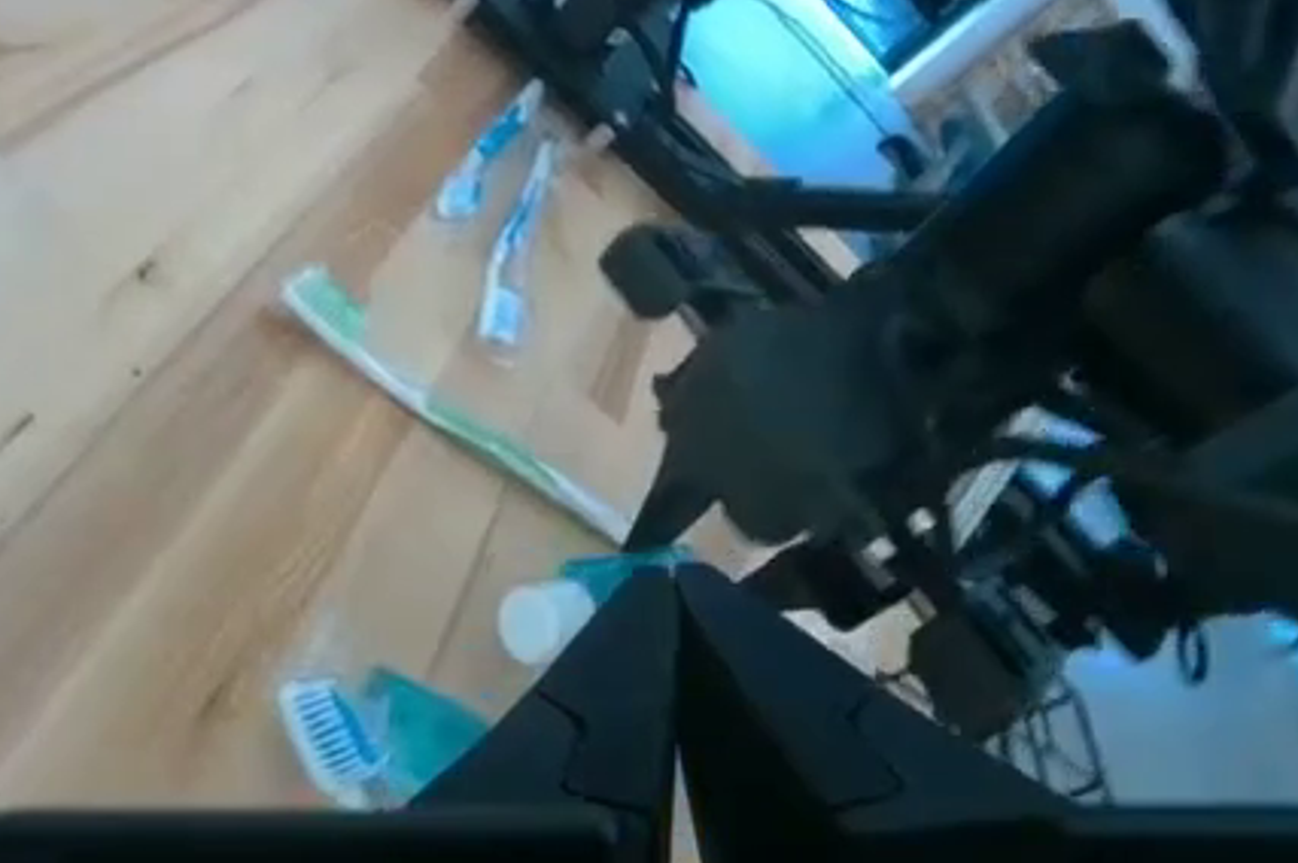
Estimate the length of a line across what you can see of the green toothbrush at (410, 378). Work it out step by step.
Real span ≈ 16.2 cm
Endpoints: (290, 278), (606, 540)
Span in the image = √((606 - 290)² + (540 - 278)²) = 410 px
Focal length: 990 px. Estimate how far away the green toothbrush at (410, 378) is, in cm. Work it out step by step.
Depth = focal length × real span / span in the image = 990 × 16.2 / 410 = 39.1 cm
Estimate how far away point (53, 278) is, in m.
0.297
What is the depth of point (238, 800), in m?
0.255
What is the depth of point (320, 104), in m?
0.431
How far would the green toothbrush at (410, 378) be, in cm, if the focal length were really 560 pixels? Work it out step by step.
Depth = focal length × real span / span in the image = 560 × 16.2 / 410 = 22.1 cm
